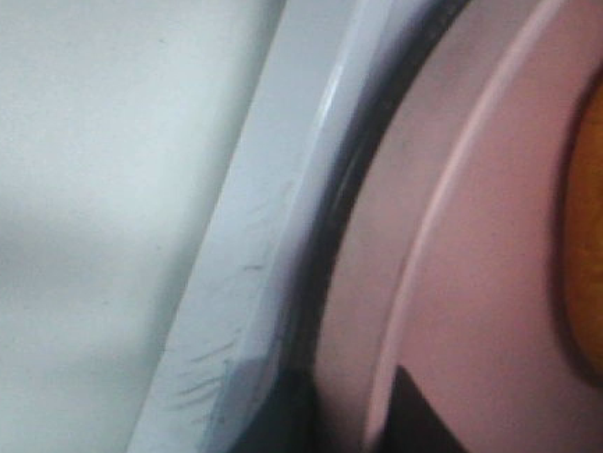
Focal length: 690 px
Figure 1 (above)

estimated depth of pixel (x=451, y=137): 0.097 metres.
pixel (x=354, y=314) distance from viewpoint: 0.107 metres.
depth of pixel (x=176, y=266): 0.176 metres.
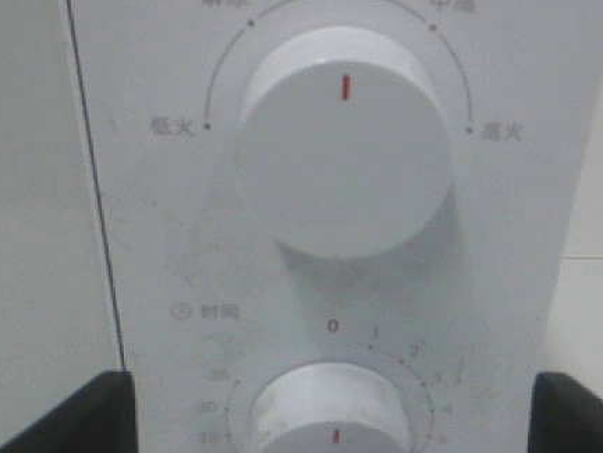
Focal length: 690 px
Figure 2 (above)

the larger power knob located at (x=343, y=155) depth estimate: 0.119 metres.
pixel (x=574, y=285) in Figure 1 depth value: 0.157 metres.
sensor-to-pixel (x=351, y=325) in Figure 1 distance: 0.107 metres.
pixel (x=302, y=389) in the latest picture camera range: 0.154 metres.
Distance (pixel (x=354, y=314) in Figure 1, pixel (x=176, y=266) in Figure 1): 0.080 metres.
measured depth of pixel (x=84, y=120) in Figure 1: 0.157 metres.
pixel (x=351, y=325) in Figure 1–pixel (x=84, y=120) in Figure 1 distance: 0.084 metres.
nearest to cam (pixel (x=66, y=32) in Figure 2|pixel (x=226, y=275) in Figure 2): Pixel (x=66, y=32) in Figure 2.
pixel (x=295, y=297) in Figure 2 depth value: 0.152 metres.
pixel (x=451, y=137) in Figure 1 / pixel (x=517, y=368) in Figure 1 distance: 0.087 metres.
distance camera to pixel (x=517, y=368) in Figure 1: 0.164 metres.
